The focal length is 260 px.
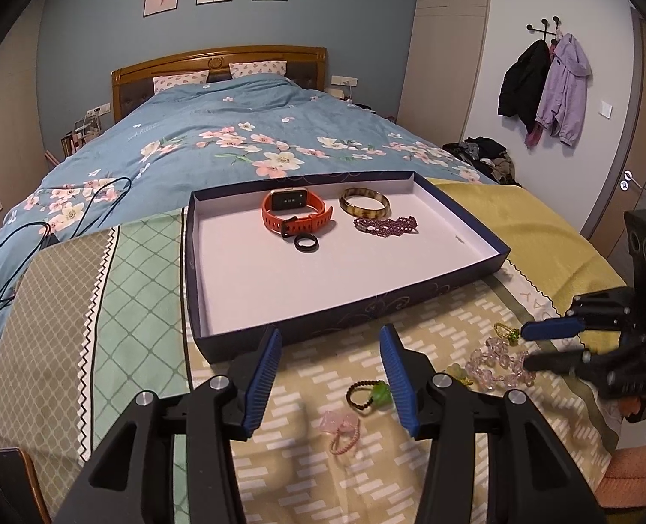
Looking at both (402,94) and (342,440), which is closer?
(342,440)

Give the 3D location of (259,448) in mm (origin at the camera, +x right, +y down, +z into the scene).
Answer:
(-36, 103, 116)

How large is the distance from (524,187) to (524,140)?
1.071 feet

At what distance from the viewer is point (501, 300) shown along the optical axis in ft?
0.715

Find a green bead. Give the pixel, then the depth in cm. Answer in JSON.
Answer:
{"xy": [368, 393], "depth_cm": 14.9}

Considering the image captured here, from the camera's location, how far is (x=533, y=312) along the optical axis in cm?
20.6

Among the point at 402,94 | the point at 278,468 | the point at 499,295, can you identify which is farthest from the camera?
the point at 402,94

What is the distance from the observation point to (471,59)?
133.9 centimetres

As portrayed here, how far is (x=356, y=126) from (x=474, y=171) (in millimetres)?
523

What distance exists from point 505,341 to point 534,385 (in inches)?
2.00

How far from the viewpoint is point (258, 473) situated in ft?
0.343

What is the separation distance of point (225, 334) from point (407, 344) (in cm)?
12.5

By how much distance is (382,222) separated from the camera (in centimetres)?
28.9

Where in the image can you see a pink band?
(342, 427)

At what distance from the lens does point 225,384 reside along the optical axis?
0.074 meters

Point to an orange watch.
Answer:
(293, 211)

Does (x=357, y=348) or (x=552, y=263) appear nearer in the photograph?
(x=357, y=348)

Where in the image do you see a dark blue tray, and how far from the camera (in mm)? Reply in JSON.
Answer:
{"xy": [349, 318], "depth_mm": 175}

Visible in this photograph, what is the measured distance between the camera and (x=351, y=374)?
159 mm

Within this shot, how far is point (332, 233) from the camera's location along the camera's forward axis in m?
0.267

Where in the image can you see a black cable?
(49,228)

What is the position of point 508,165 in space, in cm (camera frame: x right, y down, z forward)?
(121.9, -64.7, 133.9)

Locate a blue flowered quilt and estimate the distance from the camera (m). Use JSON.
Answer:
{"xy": [241, 130], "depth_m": 0.750}
